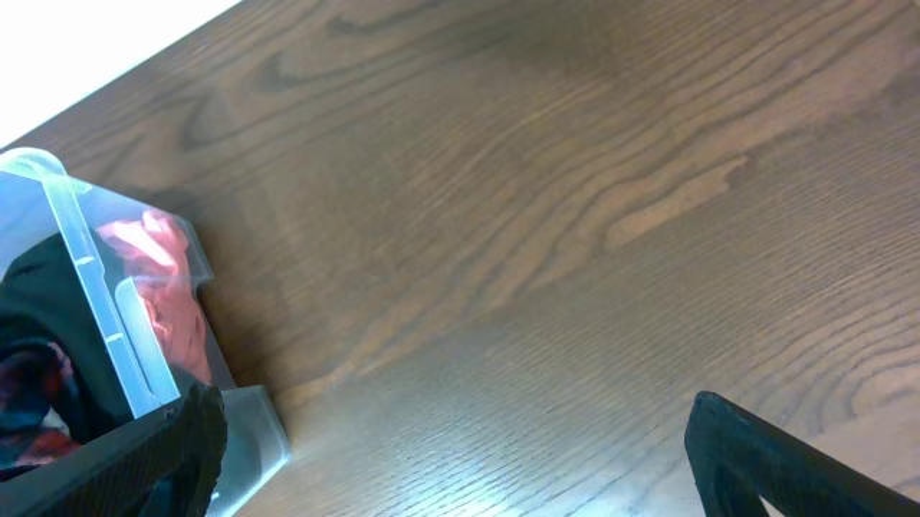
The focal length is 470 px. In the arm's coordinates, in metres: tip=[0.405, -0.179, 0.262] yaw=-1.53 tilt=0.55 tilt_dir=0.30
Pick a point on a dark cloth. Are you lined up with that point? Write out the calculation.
Dark cloth: at (46, 313)
Going straight down, the gripper lands at: (511, 339)
Gap right in the picture ~ -0.309 m
Gap up in the picture ~ 0.017 m
Picture right, in the arm's axes = (cos(yaw), sin(yaw)) = (cos(-1.53), sin(-1.53)) = (0.041, -0.999)
Picture up, in the arm's axes = (-sin(yaw), cos(yaw)) = (0.999, 0.041)
Move = gap right * picture right + gap up * picture up = -0.309 * (0.041, -0.999) + 0.017 * (0.999, 0.041) = (0.004, 0.309) m
Target = tip + move = (0.405, -0.179) + (0.004, 0.309) = (0.409, 0.130) m
Length of the move = sqrt(0.004**2 + 0.309**2) = 0.309 m
Lined up (within 0.02 m)? 0.309 >= 0.02, so no
